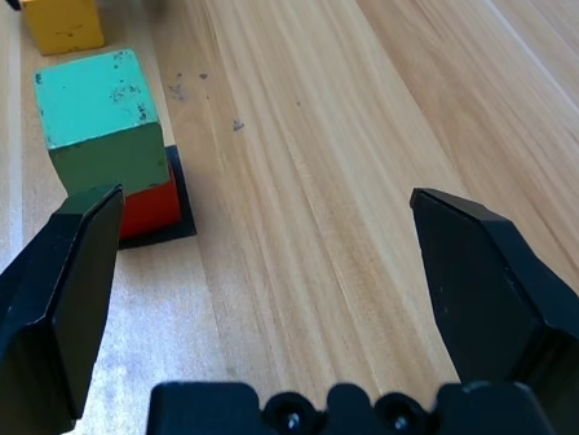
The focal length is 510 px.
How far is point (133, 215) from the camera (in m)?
0.218
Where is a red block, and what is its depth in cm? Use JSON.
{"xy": [153, 209], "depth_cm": 22.0}
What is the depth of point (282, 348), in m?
0.205
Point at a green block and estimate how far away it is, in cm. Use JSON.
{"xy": [98, 115], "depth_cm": 17.4}
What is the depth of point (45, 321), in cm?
7.8
